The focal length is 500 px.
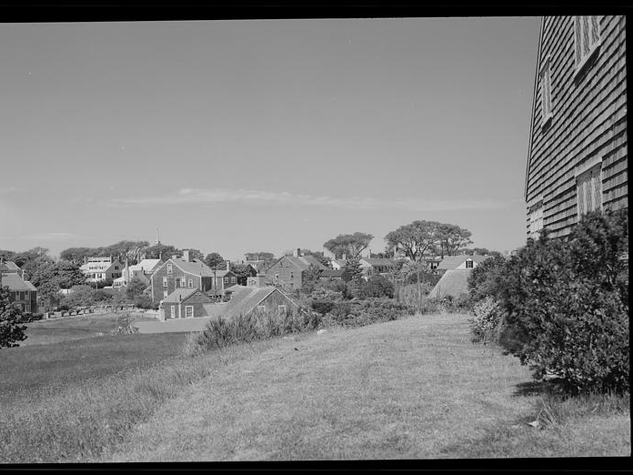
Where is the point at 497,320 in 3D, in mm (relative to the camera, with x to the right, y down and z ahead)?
(1441, 666, 4001)

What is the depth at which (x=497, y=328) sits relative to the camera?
13.1 ft

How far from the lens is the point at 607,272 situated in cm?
323

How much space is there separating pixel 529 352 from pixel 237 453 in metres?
2.14

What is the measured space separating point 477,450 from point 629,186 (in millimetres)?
1938

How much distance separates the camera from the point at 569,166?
13.1ft

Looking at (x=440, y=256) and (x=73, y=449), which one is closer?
(x=73, y=449)

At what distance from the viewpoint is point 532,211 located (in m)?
3.86

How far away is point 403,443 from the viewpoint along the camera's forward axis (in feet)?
11.4

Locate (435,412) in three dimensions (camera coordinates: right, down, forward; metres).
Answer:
(0.86, 1.27, 3.62)

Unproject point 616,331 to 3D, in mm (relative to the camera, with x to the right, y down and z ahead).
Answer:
(1878, 591, 3153)

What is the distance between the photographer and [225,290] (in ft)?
13.4

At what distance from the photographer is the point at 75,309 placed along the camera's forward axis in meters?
3.84

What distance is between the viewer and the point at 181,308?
404 cm

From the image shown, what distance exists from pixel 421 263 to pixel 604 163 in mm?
1489

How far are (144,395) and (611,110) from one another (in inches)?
154

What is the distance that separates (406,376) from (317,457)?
0.95 m

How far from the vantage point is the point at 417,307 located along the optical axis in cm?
430

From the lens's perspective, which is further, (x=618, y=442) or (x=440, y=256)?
(x=440, y=256)

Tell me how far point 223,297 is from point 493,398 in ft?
7.27
